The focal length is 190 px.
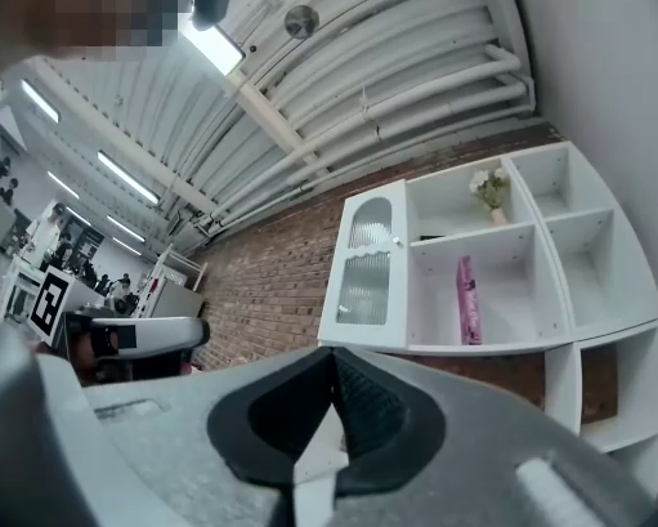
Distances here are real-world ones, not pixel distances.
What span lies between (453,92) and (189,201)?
3510 millimetres

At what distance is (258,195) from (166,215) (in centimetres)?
309.8

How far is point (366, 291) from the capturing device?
64.5 cm

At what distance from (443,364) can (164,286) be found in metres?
2.591

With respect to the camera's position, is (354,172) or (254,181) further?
(254,181)

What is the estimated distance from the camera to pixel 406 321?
512mm

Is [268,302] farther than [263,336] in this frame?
Yes

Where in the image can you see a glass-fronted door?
(365, 259)

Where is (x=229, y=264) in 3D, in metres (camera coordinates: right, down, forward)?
(-1.242, 0.030, 2.299)

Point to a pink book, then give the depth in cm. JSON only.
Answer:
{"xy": [466, 300], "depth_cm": 45.2}

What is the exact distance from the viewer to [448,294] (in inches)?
27.25

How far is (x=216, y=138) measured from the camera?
1.793m

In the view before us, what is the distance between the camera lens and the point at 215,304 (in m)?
2.042

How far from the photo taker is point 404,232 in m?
0.648

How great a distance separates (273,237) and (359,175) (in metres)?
1.045

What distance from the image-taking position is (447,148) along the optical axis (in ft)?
3.735

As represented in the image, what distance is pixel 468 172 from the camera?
63.5 centimetres

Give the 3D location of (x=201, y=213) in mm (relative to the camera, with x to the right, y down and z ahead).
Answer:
(-2256, -850, 3016)
